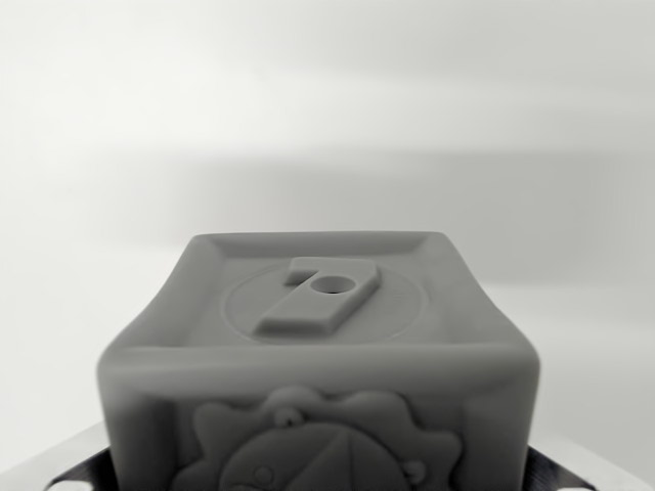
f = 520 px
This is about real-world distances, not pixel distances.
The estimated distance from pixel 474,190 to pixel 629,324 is 0.097 metres.
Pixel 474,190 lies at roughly 0.220 metres from the camera.
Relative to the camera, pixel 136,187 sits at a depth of 0.221 metres.
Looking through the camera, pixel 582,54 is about 0.205 metres away.
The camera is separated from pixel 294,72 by 0.207 metres.
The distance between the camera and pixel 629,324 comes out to 0.238 metres.
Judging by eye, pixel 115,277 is 0.232 metres from the camera.
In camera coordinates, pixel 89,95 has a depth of 0.210 metres.
